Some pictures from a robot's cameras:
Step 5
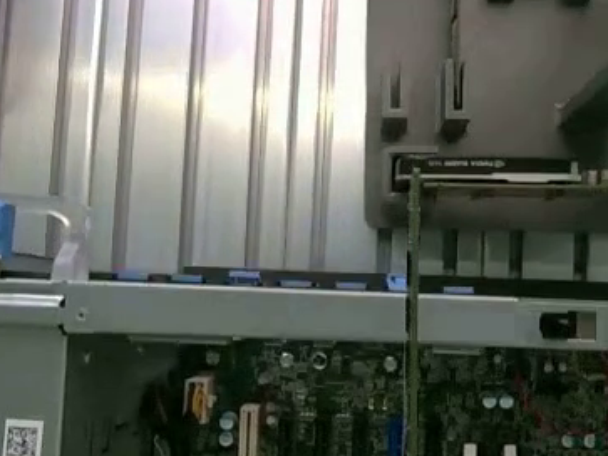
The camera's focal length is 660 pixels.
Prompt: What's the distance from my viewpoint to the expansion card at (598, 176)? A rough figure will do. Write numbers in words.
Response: Thirty-two centimetres.

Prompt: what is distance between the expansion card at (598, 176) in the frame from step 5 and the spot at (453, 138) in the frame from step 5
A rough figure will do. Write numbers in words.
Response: Ten centimetres.

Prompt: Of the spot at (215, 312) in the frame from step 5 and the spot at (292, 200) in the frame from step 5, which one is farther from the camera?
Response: The spot at (292, 200) in the frame from step 5.

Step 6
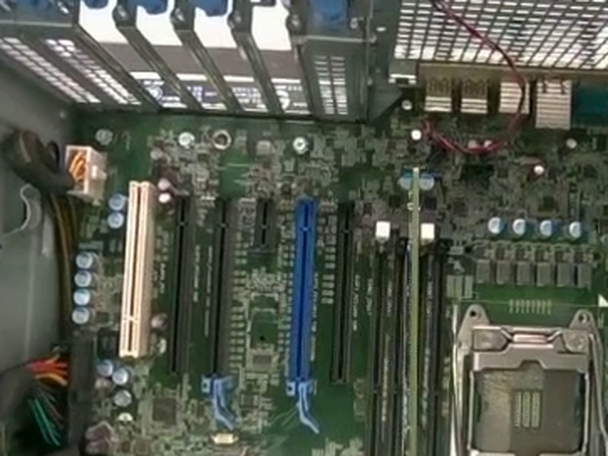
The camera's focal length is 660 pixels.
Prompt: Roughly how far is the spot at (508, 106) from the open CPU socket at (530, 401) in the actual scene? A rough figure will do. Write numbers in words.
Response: Fifteen centimetres.

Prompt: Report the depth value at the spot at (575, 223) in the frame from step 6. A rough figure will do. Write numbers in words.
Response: Thirty-two centimetres.

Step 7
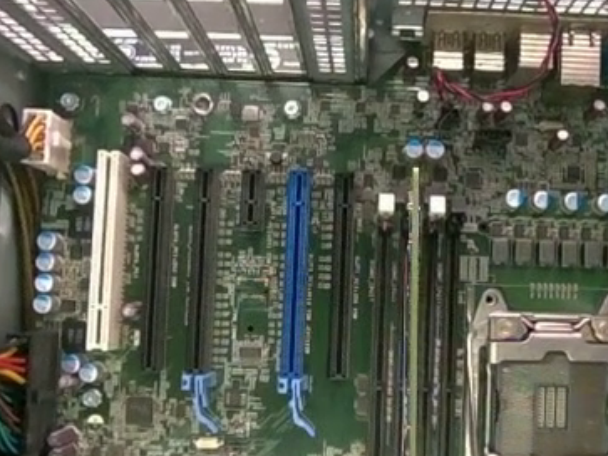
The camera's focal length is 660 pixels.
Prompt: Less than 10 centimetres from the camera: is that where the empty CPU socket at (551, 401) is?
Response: No.

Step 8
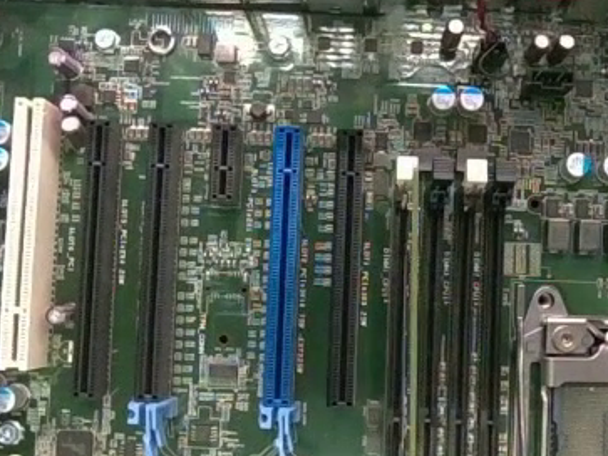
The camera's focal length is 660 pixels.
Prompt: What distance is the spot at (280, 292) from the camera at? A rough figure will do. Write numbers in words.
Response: Twenty-two centimetres.

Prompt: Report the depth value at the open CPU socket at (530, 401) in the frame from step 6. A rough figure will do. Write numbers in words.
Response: Thirty-two centimetres.

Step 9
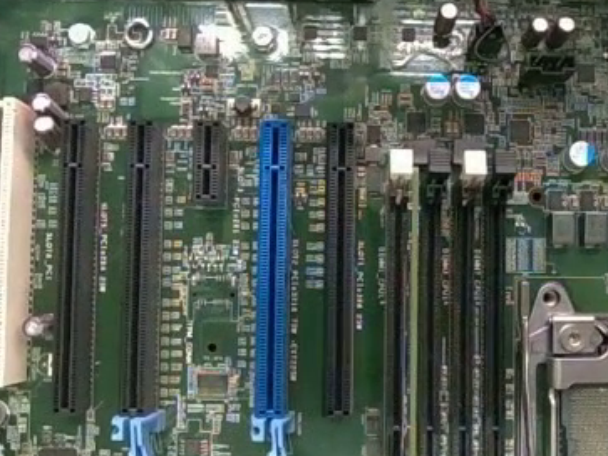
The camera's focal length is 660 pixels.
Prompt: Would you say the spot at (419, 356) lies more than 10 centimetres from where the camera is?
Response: Yes.

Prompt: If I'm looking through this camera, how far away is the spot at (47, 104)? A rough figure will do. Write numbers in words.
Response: Twenty-one centimetres.

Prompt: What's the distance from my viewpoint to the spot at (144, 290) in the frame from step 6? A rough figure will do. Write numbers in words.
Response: Thirty-three centimetres.

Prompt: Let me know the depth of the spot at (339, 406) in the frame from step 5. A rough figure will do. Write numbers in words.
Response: Thirty-seven centimetres.

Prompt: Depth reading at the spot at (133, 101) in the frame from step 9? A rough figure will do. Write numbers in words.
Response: Twenty-two centimetres.

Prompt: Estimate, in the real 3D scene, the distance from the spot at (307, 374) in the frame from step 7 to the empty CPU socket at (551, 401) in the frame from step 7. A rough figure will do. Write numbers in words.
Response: Eleven centimetres.

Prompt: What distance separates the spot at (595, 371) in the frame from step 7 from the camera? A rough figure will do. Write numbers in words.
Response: Twenty-eight centimetres.

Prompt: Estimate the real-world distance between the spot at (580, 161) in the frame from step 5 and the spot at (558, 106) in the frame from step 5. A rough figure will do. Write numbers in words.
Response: Four centimetres.

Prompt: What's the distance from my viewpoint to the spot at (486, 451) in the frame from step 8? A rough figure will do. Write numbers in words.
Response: Twenty-one centimetres.

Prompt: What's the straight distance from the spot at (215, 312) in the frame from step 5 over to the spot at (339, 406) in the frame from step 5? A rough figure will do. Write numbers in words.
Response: Sixteen centimetres.

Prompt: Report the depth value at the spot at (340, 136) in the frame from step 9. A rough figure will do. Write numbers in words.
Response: Twenty-one centimetres.

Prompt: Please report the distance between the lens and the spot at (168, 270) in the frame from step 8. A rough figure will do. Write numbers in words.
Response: Twenty-three centimetres.

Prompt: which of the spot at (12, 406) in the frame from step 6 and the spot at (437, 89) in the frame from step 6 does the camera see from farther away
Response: The spot at (437, 89) in the frame from step 6.

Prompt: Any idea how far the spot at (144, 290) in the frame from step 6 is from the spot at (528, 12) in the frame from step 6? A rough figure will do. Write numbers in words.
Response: Twenty-two centimetres.

